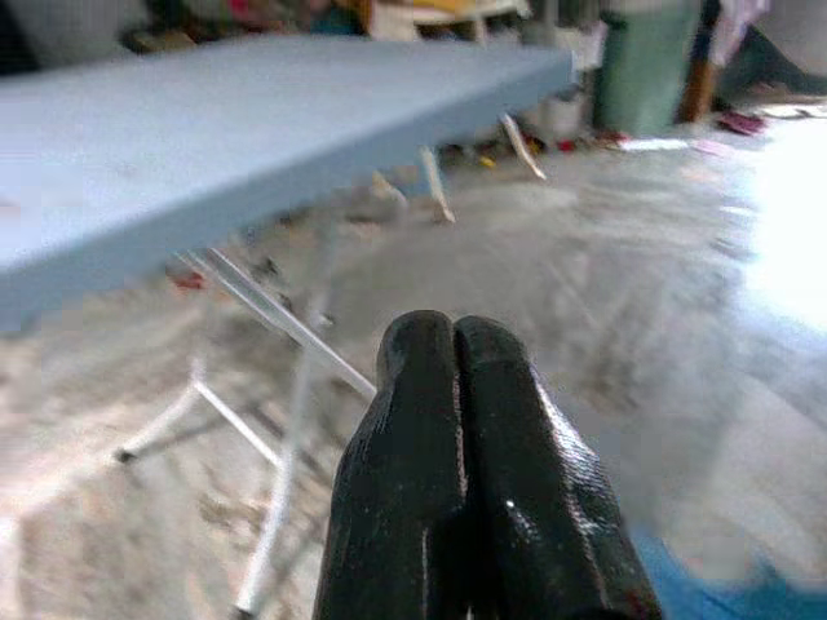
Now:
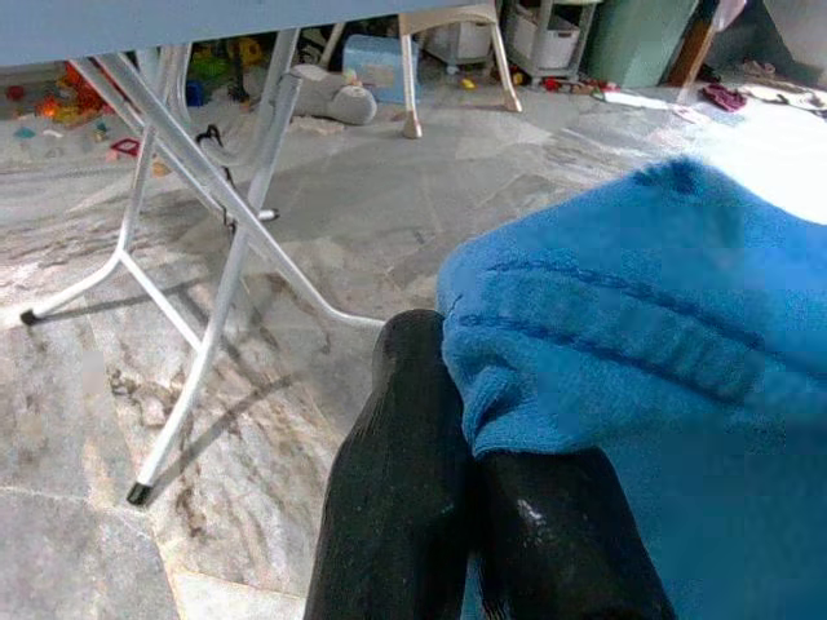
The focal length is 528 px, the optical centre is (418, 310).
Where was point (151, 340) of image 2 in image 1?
[233, 462]
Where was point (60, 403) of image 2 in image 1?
[159, 537]
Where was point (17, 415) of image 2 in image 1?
[122, 554]
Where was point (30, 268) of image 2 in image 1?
[118, 407]
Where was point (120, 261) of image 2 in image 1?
[197, 389]
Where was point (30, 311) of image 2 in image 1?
[122, 449]
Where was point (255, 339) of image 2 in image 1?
[328, 445]
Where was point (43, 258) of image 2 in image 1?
[128, 397]
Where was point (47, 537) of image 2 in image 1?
out of view
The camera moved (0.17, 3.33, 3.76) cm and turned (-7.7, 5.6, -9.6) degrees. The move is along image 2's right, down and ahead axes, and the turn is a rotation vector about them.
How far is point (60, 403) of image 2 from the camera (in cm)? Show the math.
Same point in image 1: (159, 537)
Lens distortion: small
Without the rotation = (159, 537) rotated by (7.7, -5.6, 9.6) degrees = (75, 417)
Shift in x = 75 - 60 = 15 px
Pixels from centre = 75 - 418 = -343 px
Depth = (focal length × move right - pixels from centre × move ahead) / shift = (528 × 0.17 - (-343) × 3.76) / 15 = (89.76 - (-1289.68)) / 15 = 1379.44 / 15 = 92.0 cm
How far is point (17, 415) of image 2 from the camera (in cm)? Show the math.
Same point in image 1: (122, 554)
Lens distortion: small
Without the rotation = (122, 554) rotated by (7.7, -5.6, 9.6) degrees = (34, 429)
Shift in x = 34 - 17 = 17 px
Pixels from centre = 34 - 418 = -384 px
Depth = (focal length × move right - pixels from centre × move ahead) / shift = (528 × 0.17 - (-384) × 3.76) / 17 = (89.76 - (-1443.84)) / 17 = 1533.6 / 17 = 90.2 cm
